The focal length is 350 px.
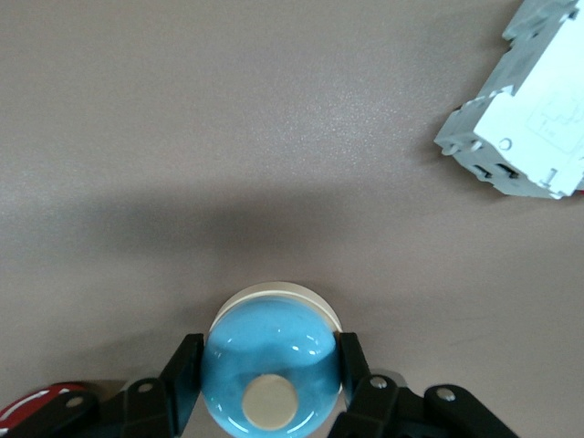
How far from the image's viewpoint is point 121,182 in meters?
0.15

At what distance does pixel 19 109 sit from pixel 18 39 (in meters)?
0.03

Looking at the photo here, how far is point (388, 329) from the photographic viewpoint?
163 mm

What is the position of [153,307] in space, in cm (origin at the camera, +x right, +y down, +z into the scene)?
(-6.4, 3.9, 16.0)

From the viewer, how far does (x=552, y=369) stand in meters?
0.17

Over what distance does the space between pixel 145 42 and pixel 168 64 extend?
0.042 feet

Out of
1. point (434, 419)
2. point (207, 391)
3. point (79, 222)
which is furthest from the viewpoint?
point (79, 222)

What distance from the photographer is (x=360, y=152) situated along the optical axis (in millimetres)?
153

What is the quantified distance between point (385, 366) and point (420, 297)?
0.04m

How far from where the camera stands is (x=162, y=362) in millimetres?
163

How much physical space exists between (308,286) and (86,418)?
0.09 m

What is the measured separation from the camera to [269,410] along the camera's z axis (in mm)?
120

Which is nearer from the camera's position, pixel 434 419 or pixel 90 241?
pixel 434 419

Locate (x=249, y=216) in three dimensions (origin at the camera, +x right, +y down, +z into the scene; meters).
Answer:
(-0.020, -0.002, 0.156)

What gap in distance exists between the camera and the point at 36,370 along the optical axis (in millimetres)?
162

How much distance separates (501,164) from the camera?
13.1 cm

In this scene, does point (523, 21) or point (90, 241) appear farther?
point (90, 241)
